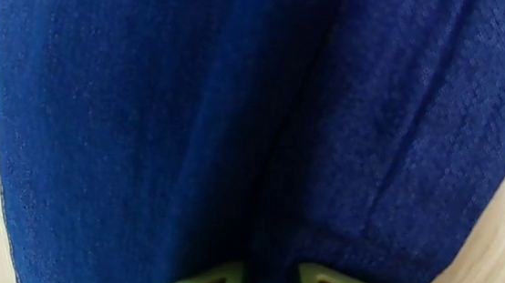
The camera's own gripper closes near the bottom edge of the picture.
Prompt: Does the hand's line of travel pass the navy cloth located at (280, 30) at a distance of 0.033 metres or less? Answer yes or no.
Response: No.

